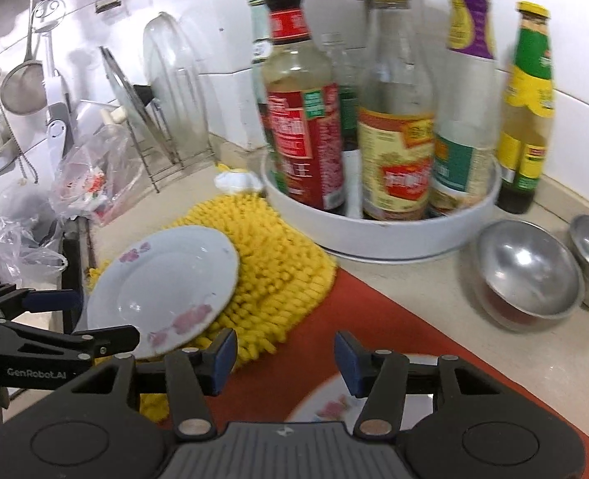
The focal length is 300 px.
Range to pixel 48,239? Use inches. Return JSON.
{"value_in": 16.8}
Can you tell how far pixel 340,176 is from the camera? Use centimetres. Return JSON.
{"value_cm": 30.1}
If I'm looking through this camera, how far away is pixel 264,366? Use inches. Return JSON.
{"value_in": 9.2}
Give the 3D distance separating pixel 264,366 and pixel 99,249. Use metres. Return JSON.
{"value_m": 0.341}
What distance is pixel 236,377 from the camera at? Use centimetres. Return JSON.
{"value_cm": 22.8}
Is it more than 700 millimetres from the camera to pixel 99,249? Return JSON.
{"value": false}
